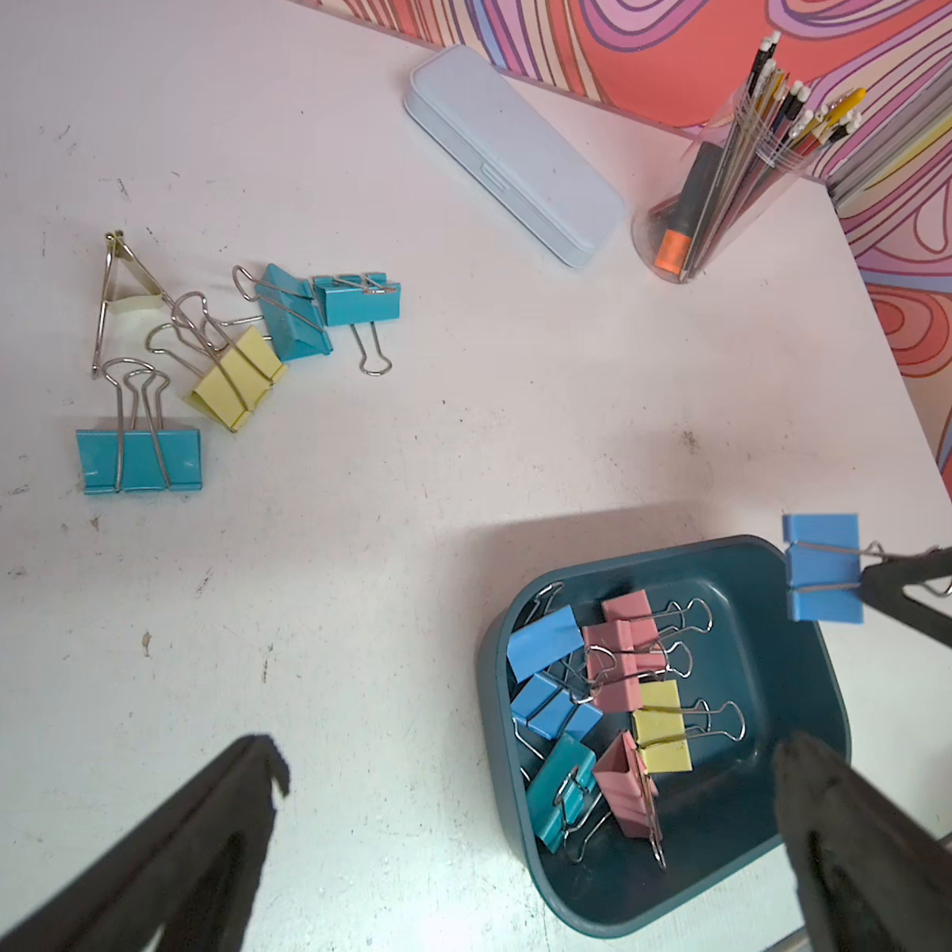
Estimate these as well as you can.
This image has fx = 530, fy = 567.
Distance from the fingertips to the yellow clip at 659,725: 28cm.
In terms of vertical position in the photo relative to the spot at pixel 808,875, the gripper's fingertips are further up.
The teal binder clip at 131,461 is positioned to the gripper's left.
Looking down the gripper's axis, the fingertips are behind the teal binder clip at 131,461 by 18cm.
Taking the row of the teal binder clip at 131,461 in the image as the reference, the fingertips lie below it.
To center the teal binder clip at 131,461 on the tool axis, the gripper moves 20cm to the left and 3cm down.
